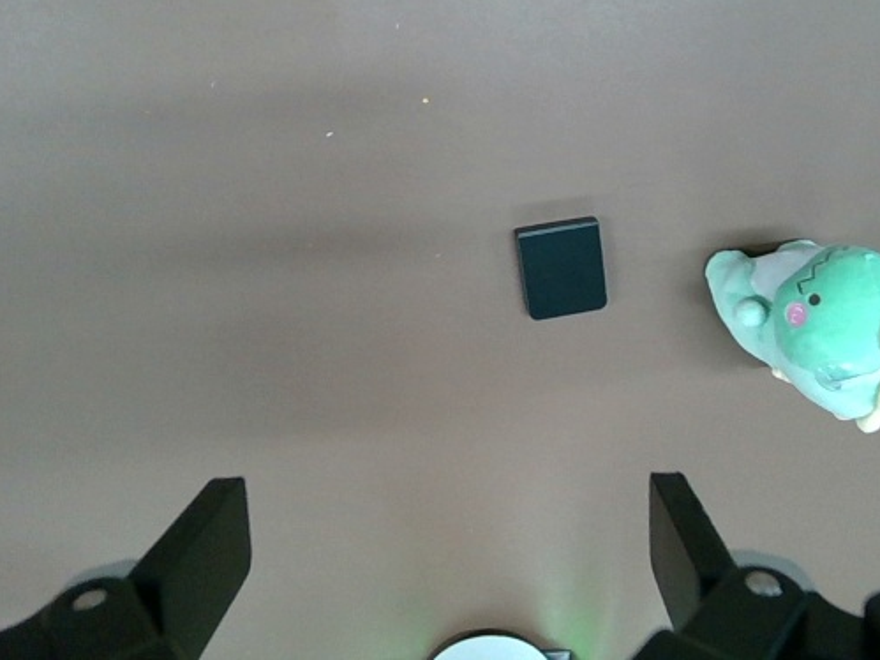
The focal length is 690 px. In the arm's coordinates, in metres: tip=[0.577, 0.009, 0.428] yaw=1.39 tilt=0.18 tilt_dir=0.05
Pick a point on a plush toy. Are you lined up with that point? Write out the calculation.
Plush toy: pixel (836, 316)
Where the gripper would land: (454, 165)
Offset right in the image: about 0.255 m
Offset up in the image: about -0.078 m
Image right, in the arm's axes = (cos(yaw), sin(yaw)) = (cos(1.39), sin(1.39)) = (0.180, 0.984)
Image up, in the arm's axes = (-sin(yaw), cos(yaw)) = (-0.984, 0.180)
Move = offset right * image right + offset up * image up = 0.255 * (0.180, 0.984) + (-0.078) * (-0.984, 0.180) = (0.123, 0.237) m
Target = tip + move = (0.577, 0.009) + (0.123, 0.237) = (0.700, 0.246) m
Distance to move = sqrt(0.123^2 + 0.237^2) = 0.267 m
Lined up (within 0.02 m)? 0.267 >= 0.02, so no
